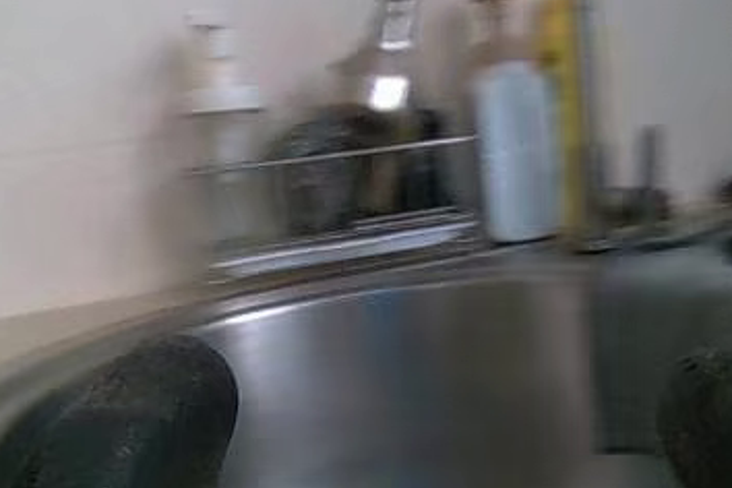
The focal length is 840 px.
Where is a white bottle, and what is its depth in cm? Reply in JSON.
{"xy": [507, 87], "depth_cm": 63.7}
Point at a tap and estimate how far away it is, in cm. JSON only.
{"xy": [379, 67], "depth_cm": 42.0}
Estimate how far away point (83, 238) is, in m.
0.631
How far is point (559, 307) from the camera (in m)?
0.565
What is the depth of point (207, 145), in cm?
60.0
